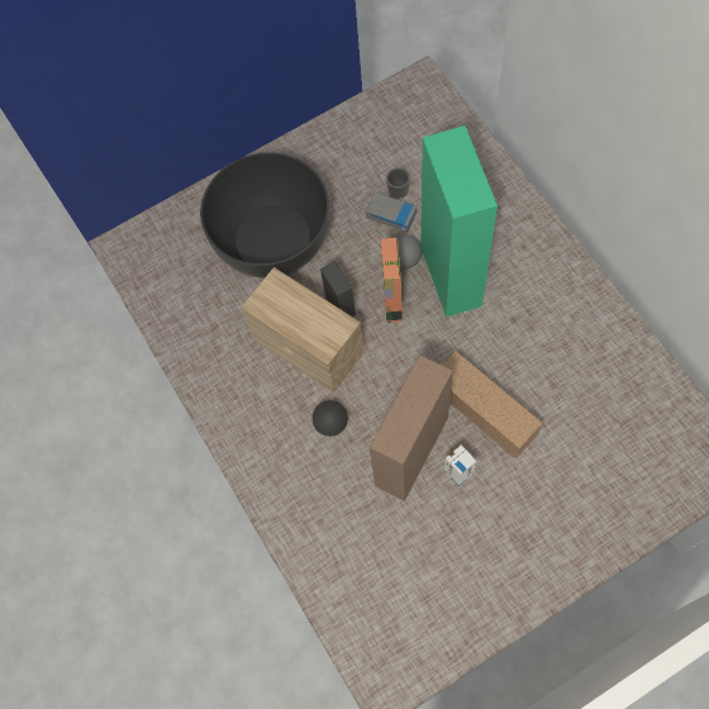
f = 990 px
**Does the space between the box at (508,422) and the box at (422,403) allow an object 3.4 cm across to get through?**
No.

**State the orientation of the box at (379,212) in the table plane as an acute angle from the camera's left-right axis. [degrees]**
23

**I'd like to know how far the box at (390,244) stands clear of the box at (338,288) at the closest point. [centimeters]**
3.8

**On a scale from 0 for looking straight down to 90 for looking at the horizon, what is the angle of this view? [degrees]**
22

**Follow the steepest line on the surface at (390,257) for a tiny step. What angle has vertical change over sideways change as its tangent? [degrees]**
0

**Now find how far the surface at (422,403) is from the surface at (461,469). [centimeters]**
12.0

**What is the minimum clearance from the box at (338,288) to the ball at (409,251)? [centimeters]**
7.1

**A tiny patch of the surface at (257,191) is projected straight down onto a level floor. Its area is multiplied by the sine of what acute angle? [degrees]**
34

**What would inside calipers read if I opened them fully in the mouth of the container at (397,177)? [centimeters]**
2.5

